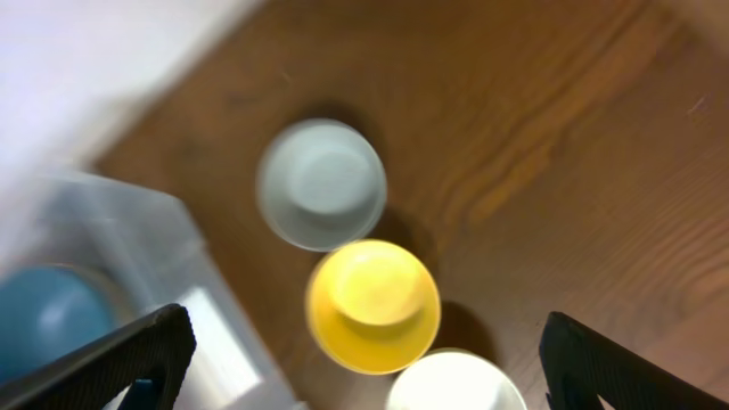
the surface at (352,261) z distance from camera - 37.7cm
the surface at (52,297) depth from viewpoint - 38.1cm
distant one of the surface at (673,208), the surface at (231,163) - The surface at (231,163)
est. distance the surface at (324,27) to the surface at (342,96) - 8.0cm
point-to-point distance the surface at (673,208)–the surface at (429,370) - 26.8cm
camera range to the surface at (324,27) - 40.0cm
